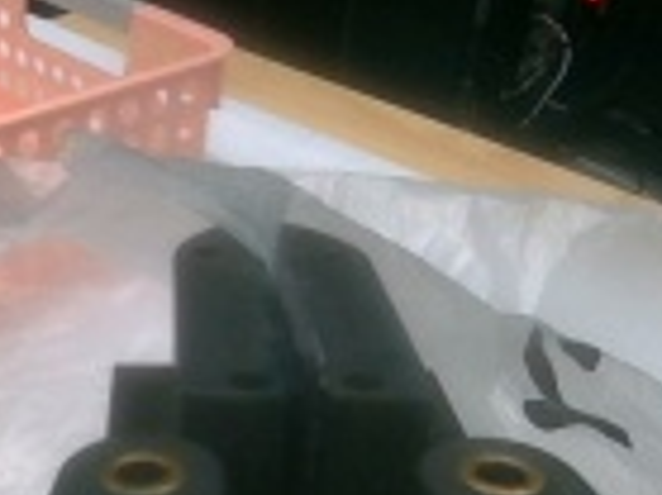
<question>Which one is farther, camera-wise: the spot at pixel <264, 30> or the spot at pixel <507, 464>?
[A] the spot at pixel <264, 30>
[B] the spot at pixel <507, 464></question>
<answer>A</answer>
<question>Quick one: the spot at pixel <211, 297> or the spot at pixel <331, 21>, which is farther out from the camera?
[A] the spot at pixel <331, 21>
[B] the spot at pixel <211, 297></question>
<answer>A</answer>
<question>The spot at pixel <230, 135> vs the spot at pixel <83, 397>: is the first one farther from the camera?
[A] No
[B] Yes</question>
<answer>B</answer>
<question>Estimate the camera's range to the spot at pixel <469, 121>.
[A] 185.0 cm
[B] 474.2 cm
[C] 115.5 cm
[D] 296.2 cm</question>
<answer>A</answer>
